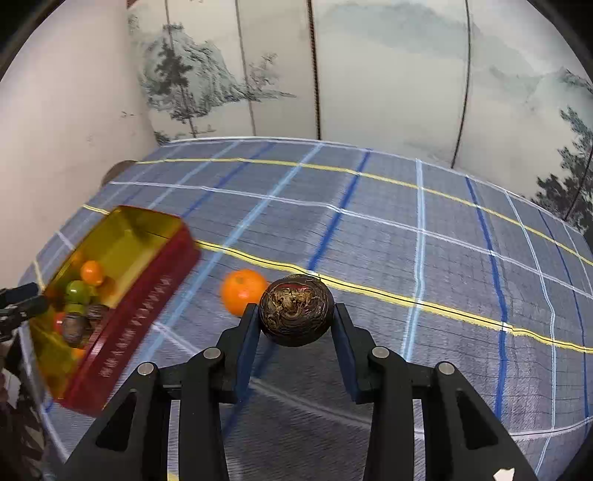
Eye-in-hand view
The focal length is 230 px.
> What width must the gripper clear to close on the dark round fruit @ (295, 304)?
Roughly 4 centimeters.
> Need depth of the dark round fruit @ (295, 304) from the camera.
Roughly 10 centimeters.
